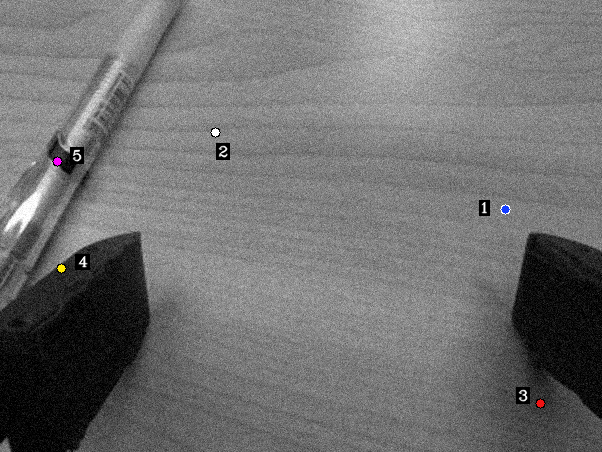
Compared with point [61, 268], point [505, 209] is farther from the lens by 44 millimetres.
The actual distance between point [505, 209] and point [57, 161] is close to 121 millimetres.
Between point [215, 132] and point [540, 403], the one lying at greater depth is point [215, 132].
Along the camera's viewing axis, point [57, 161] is 107 millimetres out.
